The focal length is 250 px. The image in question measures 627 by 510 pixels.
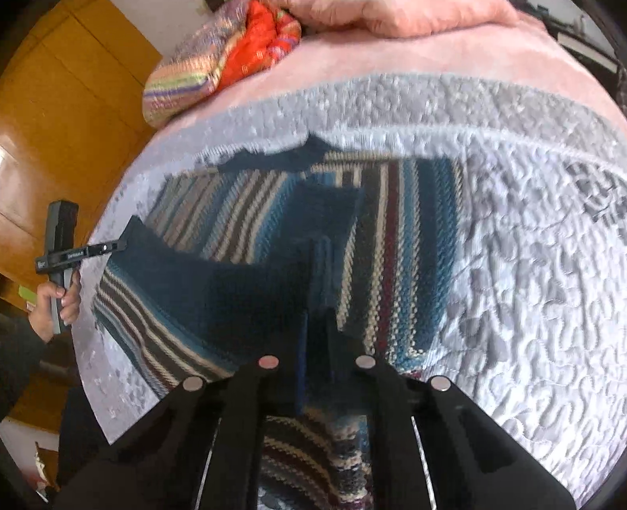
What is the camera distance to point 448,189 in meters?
0.171

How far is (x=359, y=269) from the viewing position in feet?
0.583

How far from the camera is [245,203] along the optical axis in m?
0.276

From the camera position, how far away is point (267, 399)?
0.222ft

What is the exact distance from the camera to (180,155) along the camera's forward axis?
50.1 cm

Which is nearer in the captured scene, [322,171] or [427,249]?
[427,249]

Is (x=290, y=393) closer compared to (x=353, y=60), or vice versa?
(x=290, y=393)

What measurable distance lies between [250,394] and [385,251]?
0.138m

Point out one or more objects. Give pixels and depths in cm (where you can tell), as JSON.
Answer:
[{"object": "pink blanket", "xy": [395, 55], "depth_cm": 34.0}, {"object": "bedspread", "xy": [534, 274]}, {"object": "dark blue band", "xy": [236, 290]}, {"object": "sweater", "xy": [399, 234], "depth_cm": 17.4}, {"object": "wooden wardrobe", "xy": [57, 115]}]

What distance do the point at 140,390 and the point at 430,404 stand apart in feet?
1.270

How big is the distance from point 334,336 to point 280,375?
0.103 ft

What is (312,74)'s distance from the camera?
421mm

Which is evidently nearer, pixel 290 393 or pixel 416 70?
pixel 290 393

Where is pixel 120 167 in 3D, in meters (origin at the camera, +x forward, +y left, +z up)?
(1.483, 1.634, 0.738)

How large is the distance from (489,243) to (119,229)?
0.783 meters

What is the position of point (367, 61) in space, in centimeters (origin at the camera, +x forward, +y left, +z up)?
(36.3, -10.6, 38.7)

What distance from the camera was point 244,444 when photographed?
0.047 metres

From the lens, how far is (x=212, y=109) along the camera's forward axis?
1.869ft
